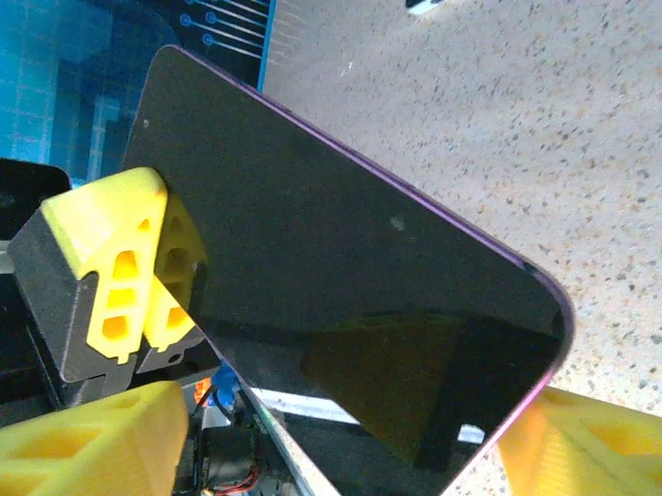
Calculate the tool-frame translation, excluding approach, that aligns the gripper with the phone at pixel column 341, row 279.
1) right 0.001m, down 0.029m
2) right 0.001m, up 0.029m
2
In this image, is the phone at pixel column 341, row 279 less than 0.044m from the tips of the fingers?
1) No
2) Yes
2
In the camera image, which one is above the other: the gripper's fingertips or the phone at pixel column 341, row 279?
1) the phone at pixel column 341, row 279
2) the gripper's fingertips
1
